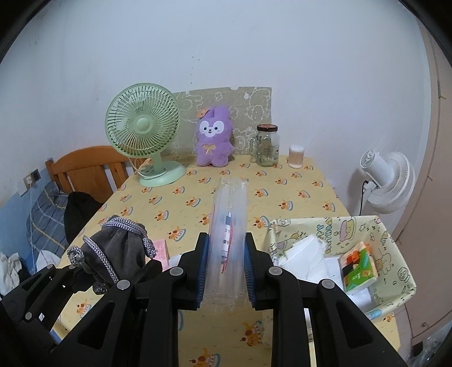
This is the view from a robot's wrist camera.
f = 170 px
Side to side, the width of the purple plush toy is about 124mm.
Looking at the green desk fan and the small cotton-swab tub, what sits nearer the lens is the green desk fan.
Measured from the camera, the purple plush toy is 583mm away.
